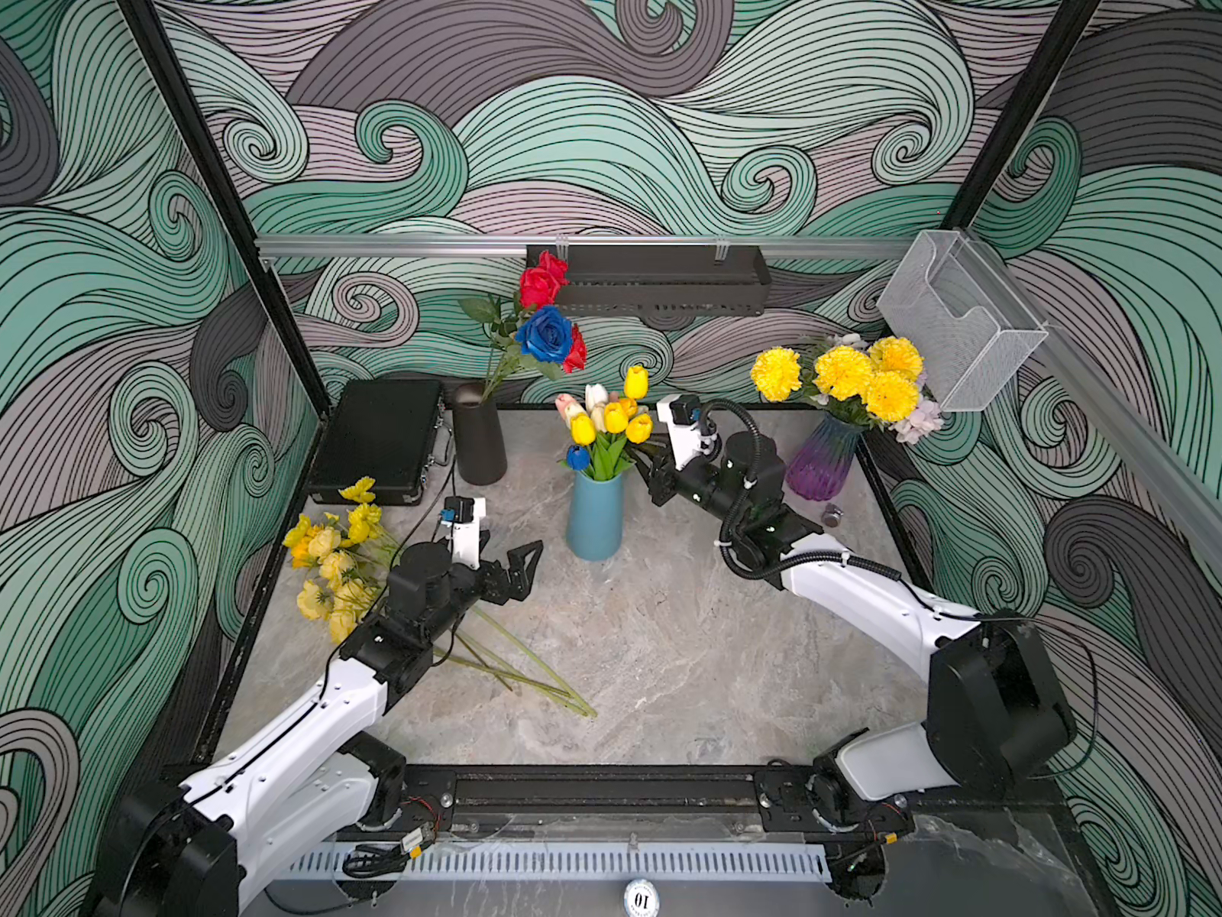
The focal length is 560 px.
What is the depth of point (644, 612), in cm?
93.0
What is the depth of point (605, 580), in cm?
96.9
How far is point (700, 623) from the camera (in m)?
0.917
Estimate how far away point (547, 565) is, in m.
0.987
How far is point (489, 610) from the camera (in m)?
0.938
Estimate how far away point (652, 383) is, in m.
1.241
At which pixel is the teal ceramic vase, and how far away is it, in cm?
(596, 504), 87.3 cm
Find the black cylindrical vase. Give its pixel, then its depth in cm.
(476, 418), 98.0 cm
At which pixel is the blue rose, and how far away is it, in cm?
(547, 335), 70.4 cm
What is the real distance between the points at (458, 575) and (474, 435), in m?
0.446
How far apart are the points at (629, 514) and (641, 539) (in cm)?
5.1
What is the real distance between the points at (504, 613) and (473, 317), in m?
0.483
